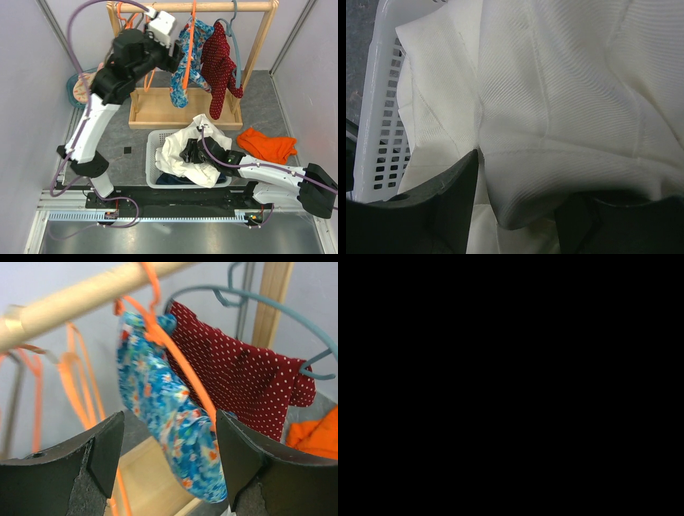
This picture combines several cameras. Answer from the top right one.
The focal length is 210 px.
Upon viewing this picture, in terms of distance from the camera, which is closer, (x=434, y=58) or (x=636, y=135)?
(x=636, y=135)

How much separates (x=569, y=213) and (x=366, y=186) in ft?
0.721

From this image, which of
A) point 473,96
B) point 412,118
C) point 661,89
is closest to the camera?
point 661,89

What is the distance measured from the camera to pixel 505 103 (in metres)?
0.097

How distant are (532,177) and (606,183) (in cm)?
2.7

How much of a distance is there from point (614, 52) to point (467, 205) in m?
0.101

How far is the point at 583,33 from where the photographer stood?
0.248 feet

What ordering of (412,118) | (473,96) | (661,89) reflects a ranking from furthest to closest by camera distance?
(412,118) > (473,96) > (661,89)

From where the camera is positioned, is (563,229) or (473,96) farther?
(473,96)

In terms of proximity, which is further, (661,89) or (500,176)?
(500,176)

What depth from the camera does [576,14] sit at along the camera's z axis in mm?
74

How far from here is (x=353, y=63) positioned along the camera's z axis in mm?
429

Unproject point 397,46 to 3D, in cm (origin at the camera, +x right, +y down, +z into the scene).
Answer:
(-11.1, -7.6, 19.9)

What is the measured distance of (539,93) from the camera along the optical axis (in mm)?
88

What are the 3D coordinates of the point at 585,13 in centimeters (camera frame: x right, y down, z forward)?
(2.4, -4.0, 7.4)

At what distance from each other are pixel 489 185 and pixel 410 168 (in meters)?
0.087

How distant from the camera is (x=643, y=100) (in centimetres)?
7.7

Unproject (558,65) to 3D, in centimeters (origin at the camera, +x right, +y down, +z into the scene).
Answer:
(1.6, -2.3, 8.1)

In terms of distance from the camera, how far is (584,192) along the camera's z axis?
77mm

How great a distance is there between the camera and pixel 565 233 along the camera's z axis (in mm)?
99

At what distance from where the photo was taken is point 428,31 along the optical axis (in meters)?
0.136

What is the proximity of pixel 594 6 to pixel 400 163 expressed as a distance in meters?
0.238

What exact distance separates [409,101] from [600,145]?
0.148 metres
